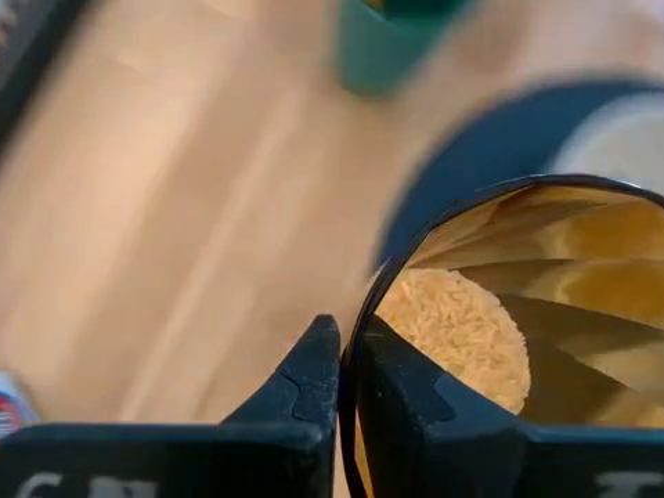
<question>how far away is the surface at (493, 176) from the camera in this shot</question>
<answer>12.9 inches or so.</answer>
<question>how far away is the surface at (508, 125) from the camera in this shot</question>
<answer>13.2 inches or so.</answer>
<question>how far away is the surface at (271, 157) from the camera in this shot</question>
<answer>12.2 inches or so.</answer>
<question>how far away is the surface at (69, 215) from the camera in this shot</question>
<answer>11.2 inches or so.</answer>
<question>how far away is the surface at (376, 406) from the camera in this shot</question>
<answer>3.1 inches or so.</answer>
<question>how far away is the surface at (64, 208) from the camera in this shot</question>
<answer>11.2 inches or so.</answer>
